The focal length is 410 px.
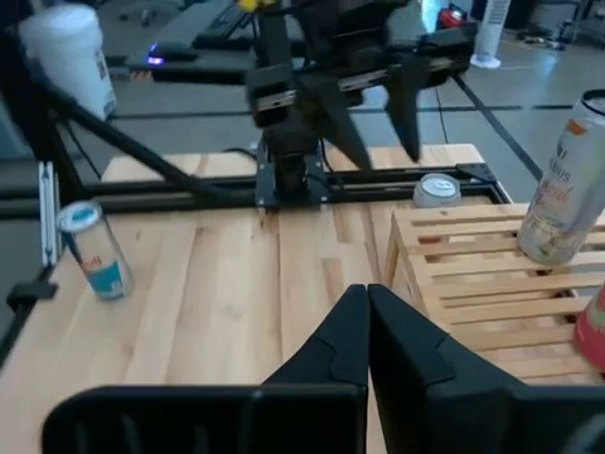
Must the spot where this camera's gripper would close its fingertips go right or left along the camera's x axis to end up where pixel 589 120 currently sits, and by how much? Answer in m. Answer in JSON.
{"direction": "right", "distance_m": 0.202}

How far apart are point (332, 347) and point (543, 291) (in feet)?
1.344

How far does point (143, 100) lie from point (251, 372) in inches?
117.47

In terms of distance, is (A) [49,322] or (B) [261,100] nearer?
(B) [261,100]

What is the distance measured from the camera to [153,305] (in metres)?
0.573

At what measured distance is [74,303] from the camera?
1.897 feet

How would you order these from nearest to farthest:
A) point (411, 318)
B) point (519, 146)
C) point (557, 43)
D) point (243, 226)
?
point (411, 318), point (243, 226), point (519, 146), point (557, 43)

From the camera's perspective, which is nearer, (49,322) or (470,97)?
(49,322)

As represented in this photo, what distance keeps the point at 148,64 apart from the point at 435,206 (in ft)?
2.869

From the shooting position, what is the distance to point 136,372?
0.498 m

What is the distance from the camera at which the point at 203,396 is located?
3.5 cm

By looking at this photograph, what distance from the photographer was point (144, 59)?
3.549ft

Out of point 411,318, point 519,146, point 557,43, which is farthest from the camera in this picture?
point 557,43

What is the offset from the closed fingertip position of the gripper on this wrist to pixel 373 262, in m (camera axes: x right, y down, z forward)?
(0.093, 0.037, 0.518)

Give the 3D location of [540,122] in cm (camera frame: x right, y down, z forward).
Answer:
(169.2, -74.1, 276.1)

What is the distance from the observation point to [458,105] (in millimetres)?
2987

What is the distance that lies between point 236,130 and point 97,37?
3.414 ft

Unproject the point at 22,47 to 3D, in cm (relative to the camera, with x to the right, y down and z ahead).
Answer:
(-36.0, -23.2, 54.6)

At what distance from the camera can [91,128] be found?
1.999 feet

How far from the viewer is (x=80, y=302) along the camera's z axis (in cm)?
58.0

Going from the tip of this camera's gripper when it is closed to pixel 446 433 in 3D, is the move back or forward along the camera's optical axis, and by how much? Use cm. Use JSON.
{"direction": "back", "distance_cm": 5.6}

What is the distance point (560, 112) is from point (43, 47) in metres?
3.444

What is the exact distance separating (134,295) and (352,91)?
0.428 meters

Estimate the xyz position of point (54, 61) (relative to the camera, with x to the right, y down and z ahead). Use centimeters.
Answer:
(-145.4, -97.7, 248.2)

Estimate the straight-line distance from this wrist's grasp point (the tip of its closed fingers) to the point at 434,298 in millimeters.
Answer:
277

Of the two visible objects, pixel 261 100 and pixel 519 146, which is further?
pixel 519 146

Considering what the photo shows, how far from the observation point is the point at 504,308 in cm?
34.9
